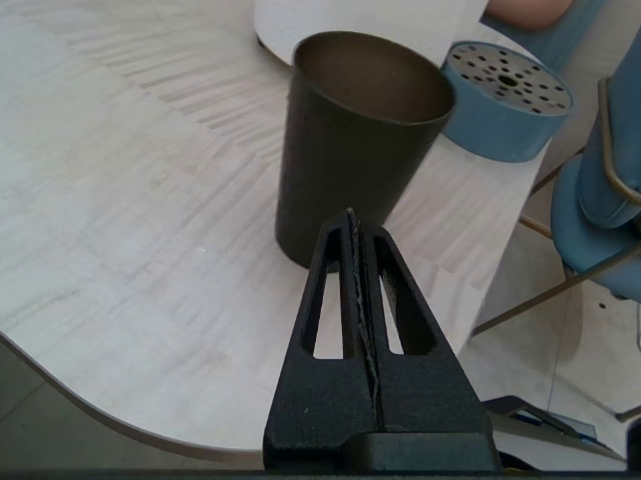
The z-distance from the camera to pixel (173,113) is 35.8 centimeters.
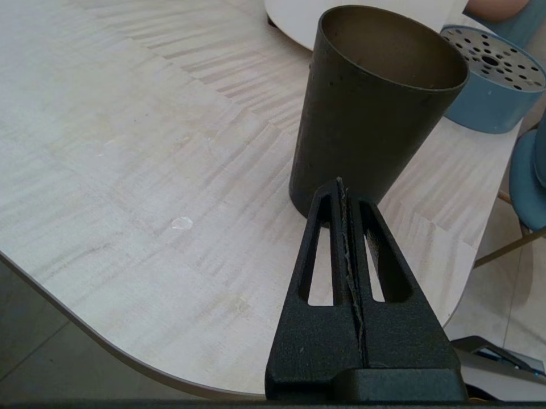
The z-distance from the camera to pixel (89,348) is 89.2 centimeters.
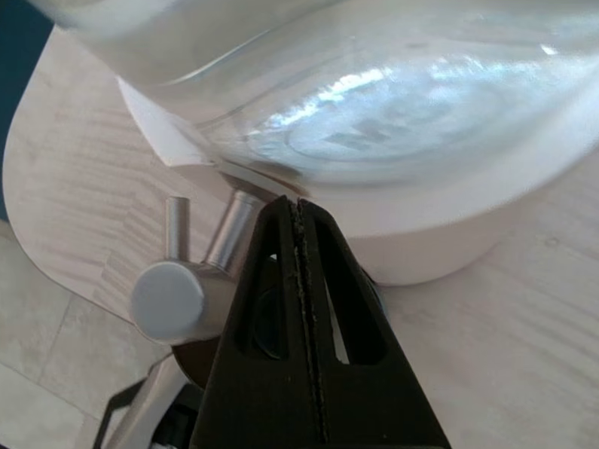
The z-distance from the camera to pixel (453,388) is 36.0 centimeters.
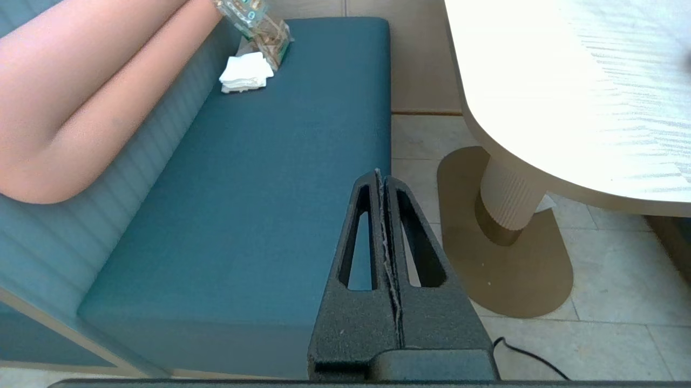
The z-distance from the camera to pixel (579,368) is 90.9 centimeters.
